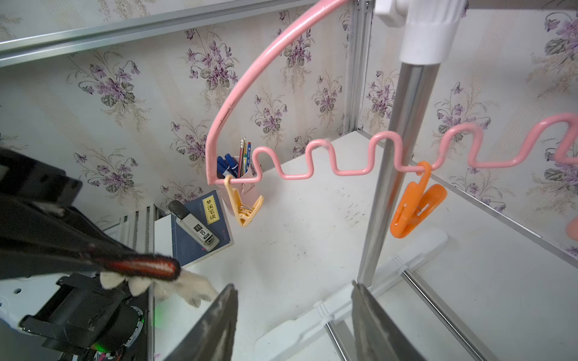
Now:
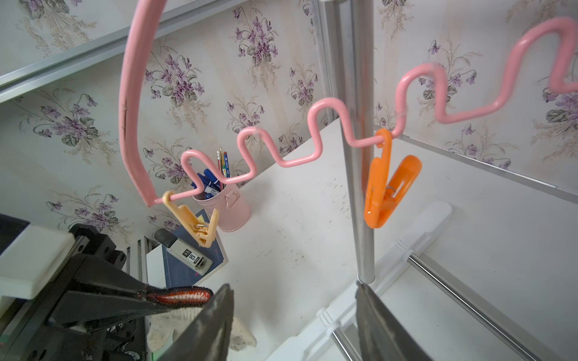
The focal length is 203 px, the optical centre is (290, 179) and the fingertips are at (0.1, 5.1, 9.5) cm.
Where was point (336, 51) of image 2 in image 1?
[398, 98]
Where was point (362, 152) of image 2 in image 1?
[395, 174]
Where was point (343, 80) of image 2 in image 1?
[398, 118]
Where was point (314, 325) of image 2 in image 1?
[310, 314]
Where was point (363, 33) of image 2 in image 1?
[423, 91]
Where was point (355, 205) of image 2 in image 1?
[375, 216]
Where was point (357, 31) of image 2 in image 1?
[420, 88]
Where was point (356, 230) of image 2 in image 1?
[369, 237]
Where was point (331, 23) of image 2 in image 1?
[402, 77]
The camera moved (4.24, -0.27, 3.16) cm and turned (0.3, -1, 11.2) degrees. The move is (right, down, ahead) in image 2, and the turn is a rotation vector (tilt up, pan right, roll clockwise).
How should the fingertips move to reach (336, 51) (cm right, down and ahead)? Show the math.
Same point in image 1: (398, 98)
Lens distortion: small
With the camera's turn undone = (398, 98) rotated by (-0.3, 1, -11.2) degrees = (384, 79)
Shift in x = 384 - 336 = 48 px
Pixels from centre = 384 - 290 = 94 px
Depth = (focal length * move right - pixels from centre * move ahead) / shift = (203 * 4.24 - 94 * 3.16) / 48 = (860.72 - 297.04) / 48 = 563.68 / 48 = 11.7 cm
Right of the camera ≈ 2.6 cm
Down from the camera ≈ -6.8 cm
Offset = (right, down, depth) - fingertips = (2.6, -6.8, 11.7) - (0.1, 5.1, 9.5) = (2.5, -11.9, 2.2) cm
If I closed now, would that point be between the fingertips? no
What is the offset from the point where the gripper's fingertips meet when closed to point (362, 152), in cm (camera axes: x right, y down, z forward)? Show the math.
Same point in image 1: (395, 174)
Lens distortion: small
With the camera's turn undone = (395, 174) rotated by (-0.3, 1, -11.2) degrees = (397, 154)
Shift in x = 397 - 362 = 35 px
Pixels from centre = 397 - 290 = 107 px
Depth = (focal length * move right - pixels from centre * move ahead) / shift = (203 * 4.24 - 107 * 3.16) / 35 = (860.72 - 338.12) / 35 = 522.6 / 35 = 14.9 cm
Right of the camera ≈ 5.2 cm
Down from the camera ≈ -1.8 cm
Offset = (right, down, depth) - fingertips = (5.2, -1.8, 14.9) - (0.1, 5.1, 9.5) = (5.1, -6.9, 5.4) cm
If I closed now, would that point be between the fingertips? no
